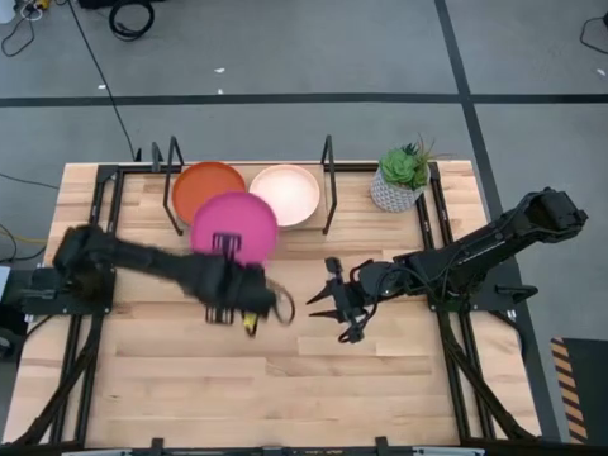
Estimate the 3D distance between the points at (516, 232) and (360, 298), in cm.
29.7
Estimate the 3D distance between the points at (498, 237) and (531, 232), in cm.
4.9
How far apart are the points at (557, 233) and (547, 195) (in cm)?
7.7
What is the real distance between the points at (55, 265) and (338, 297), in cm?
51.2
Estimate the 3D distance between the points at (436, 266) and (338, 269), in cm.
19.1
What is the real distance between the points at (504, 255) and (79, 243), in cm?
80.3
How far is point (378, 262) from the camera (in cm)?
74.7
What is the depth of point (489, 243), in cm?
71.1
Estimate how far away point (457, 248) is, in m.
0.75
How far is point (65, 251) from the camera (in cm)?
67.6
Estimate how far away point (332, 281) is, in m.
0.85
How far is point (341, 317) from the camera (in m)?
0.84
